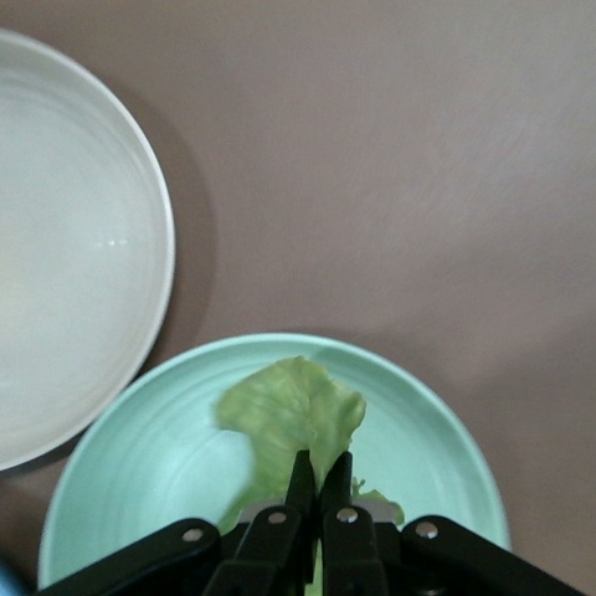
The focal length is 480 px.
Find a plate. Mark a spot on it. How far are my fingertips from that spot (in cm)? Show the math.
Where the fingertips would meet: pixel (324, 474), depth ≈ 16.4 cm
Plate: pixel (63, 220), depth ≈ 23.1 cm
Forward = object depth - fingertip depth = 23.1 - 16.4 = 6.7 cm
Right of the fingertips ≈ -13.1 cm
Down from the fingertips ≈ -9.8 cm
Straight-line distance = sqrt(forward^2 + right^2 + down^2) = sqrt(6.7^2 + (-13.1)^2 + (-9.8)^2) = 17.7 cm
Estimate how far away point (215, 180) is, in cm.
23.6
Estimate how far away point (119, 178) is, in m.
0.229
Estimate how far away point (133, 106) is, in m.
0.238
